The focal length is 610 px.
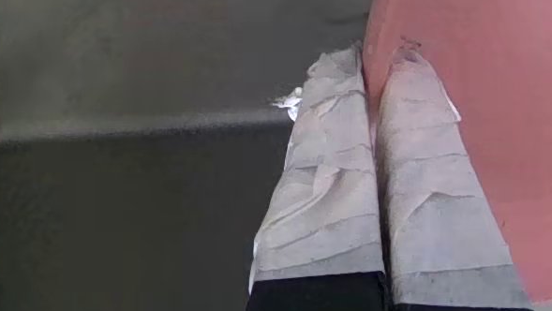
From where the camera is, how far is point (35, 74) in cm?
43.4

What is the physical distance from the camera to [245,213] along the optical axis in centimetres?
42.6

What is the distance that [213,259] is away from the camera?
0.387 metres

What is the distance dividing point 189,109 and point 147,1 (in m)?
0.095

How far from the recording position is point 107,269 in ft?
1.206

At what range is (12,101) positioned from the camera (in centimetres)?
43.8

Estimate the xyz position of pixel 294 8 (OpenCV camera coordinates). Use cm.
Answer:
(1.5, -11.9, 48.4)

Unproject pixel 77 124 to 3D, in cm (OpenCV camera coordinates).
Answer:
(-14.8, -2.4, 46.3)

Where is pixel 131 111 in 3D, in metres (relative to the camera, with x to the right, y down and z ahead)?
(-0.111, -0.035, 0.475)

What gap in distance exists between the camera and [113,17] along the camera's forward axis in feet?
1.424

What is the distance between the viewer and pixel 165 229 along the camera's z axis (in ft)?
1.324

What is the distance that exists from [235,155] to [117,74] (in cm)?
10.8

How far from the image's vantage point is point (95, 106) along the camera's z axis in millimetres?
462

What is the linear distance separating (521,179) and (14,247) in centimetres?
29.6

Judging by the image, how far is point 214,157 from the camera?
0.472 metres
